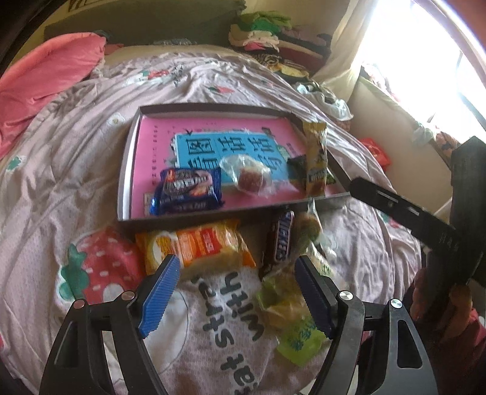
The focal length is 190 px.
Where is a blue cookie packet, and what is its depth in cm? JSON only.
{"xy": [184, 190], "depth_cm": 17.6}
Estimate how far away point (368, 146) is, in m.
1.197
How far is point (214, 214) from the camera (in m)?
0.165
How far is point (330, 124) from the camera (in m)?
0.439
